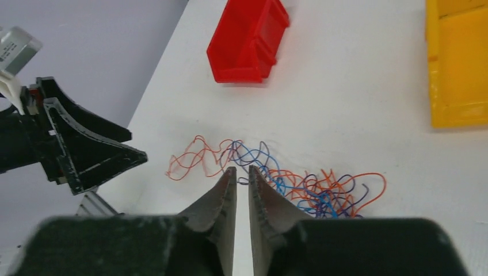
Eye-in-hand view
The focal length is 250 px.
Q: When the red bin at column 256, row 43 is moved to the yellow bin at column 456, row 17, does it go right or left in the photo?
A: right
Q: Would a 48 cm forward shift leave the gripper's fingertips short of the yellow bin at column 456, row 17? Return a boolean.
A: false
